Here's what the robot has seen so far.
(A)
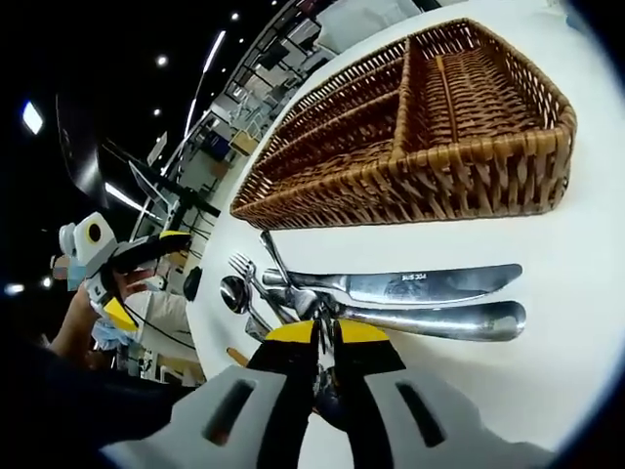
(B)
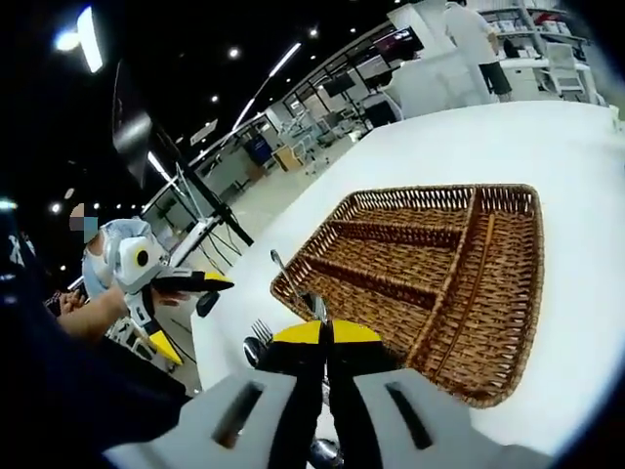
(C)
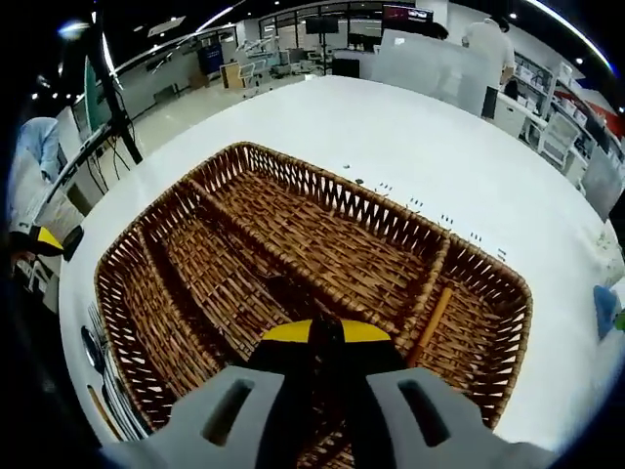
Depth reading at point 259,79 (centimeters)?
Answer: 307.4 centimetres
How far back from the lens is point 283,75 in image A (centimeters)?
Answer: 426.4 centimetres
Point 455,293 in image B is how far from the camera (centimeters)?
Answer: 18.6 centimetres
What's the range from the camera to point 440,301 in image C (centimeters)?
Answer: 14.0 centimetres
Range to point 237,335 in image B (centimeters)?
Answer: 34.8 centimetres
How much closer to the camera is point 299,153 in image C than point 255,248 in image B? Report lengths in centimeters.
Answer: 34.4 centimetres
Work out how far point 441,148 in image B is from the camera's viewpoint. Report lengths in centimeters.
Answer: 46.2 centimetres
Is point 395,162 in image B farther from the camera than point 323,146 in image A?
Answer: Yes
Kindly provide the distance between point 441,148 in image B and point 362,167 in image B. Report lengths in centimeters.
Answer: 26.7 centimetres
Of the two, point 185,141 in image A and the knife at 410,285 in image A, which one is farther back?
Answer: Point 185,141 in image A
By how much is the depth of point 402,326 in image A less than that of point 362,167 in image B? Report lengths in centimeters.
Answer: 55.1 centimetres
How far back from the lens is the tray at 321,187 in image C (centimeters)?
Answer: 19.4 centimetres
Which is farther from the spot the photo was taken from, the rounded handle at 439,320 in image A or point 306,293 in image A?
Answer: Point 306,293 in image A
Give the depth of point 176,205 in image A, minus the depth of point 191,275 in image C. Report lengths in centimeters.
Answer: 38.3 centimetres
